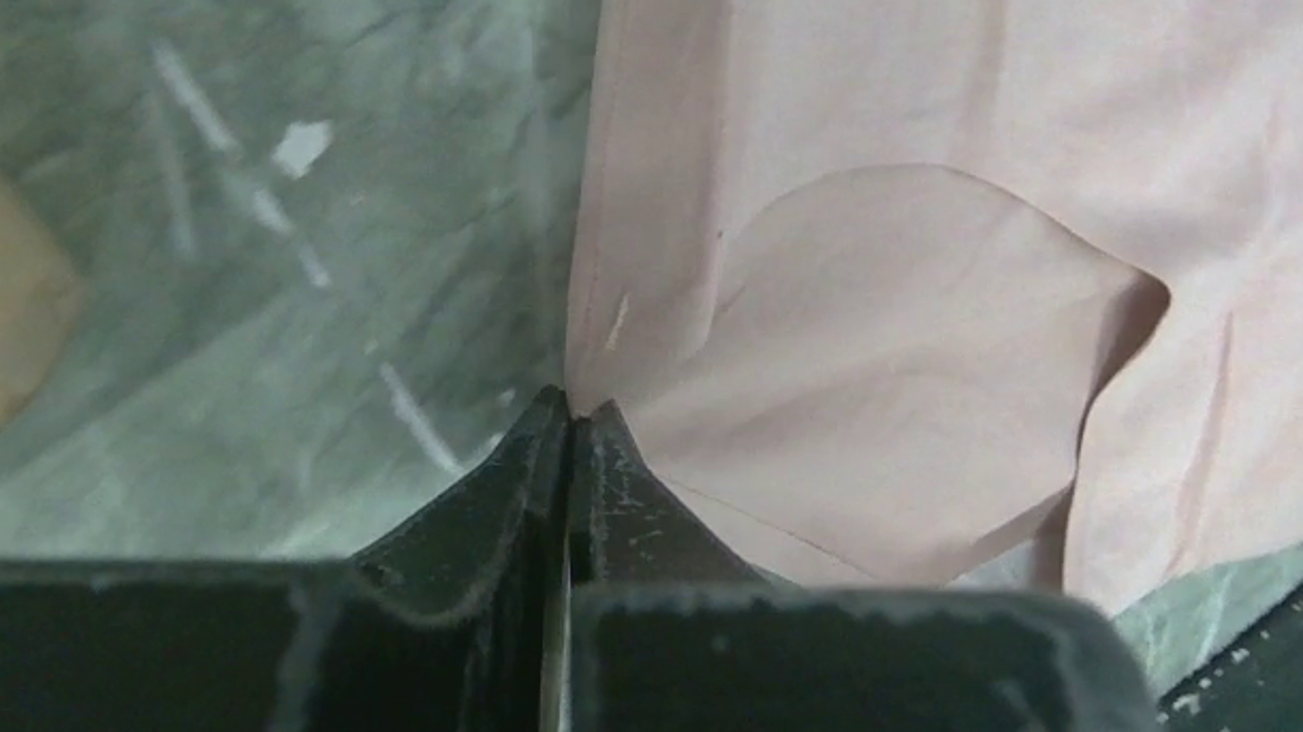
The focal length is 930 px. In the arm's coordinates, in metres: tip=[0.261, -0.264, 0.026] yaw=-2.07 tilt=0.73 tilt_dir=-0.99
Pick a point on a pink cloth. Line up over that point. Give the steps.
Pink cloth: at (1060, 86)
Where the gripper would land: (549, 376)
Gap right in the picture ≈ 0.104 m
Gap up in the picture ≈ 0.050 m
Picture right, in the arm's axes = (cos(yaw), sin(yaw)) = (cos(-2.07), sin(-2.07)) = (-0.479, -0.878)
Picture up, in the arm's axes = (-sin(yaw), cos(yaw)) = (0.878, -0.479)
Move = gap right × picture right + gap up × picture up = 0.104 × (-0.479, -0.878) + 0.050 × (0.878, -0.479) = (-0.006, -0.115) m
Goal = tip + move = (0.261, -0.264) + (-0.006, -0.115) = (0.255, -0.379) m
Length of the move = √((-0.006)² + (-0.115)²) = 0.115 m
Lined up before moving (within 0.02 m)? 0.115 ≥ 0.02, so no
